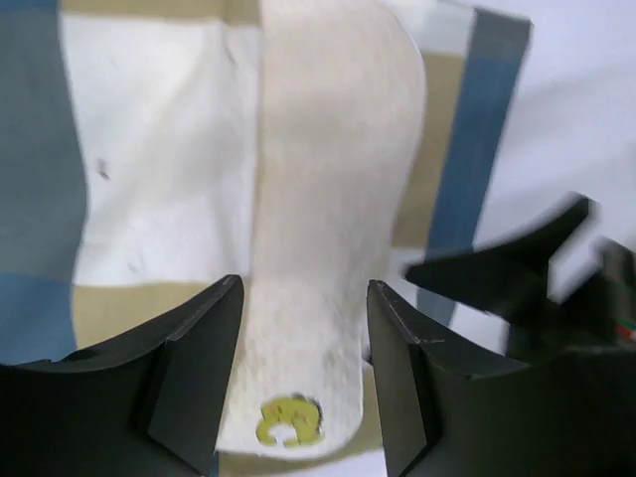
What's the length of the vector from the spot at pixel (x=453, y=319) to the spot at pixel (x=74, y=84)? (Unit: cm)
39.7 cm.

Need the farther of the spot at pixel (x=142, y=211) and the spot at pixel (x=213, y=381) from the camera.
The spot at pixel (x=142, y=211).

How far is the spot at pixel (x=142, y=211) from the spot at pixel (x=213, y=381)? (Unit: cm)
17.4 cm.

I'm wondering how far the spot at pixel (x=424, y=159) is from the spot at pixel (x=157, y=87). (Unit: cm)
23.3 cm.

